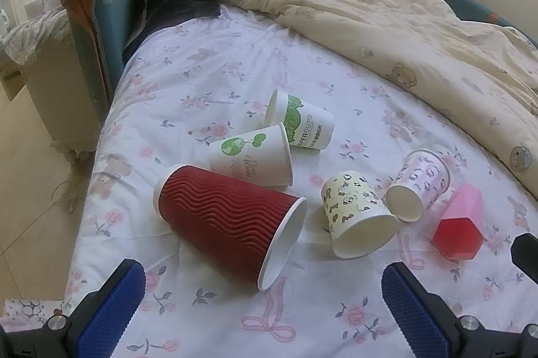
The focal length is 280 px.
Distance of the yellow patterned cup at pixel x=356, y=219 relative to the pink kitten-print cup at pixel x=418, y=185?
10.1 cm
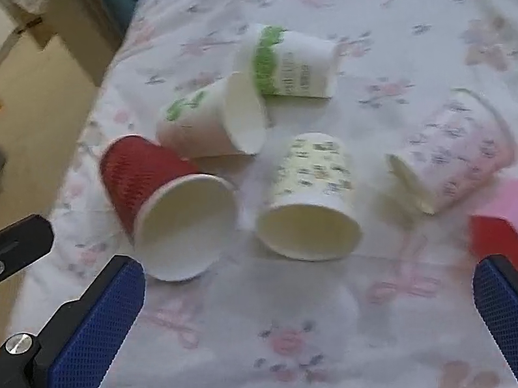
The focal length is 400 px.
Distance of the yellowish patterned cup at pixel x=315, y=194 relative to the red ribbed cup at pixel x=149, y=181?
11.3 cm
